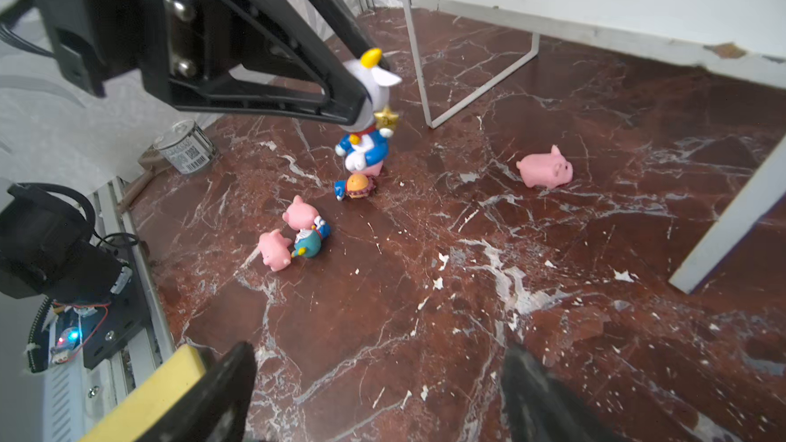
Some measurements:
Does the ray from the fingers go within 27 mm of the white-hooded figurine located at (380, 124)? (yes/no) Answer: No
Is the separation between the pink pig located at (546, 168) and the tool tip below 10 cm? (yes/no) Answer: No
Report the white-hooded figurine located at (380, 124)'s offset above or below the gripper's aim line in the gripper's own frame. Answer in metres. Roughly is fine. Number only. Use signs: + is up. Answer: 0.05
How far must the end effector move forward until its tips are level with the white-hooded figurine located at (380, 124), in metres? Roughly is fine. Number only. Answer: 0.06
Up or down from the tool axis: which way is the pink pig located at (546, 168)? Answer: down
